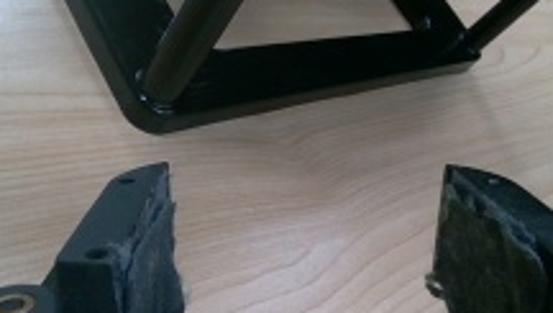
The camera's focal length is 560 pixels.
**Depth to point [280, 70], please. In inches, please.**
I'd say 10.3 in.

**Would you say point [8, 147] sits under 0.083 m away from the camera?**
no

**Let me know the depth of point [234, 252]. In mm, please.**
Close to 204 mm.

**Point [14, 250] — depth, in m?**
Looks like 0.161 m.

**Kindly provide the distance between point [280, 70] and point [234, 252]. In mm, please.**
Approximately 96 mm.

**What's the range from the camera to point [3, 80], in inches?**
7.5 in, roughly.

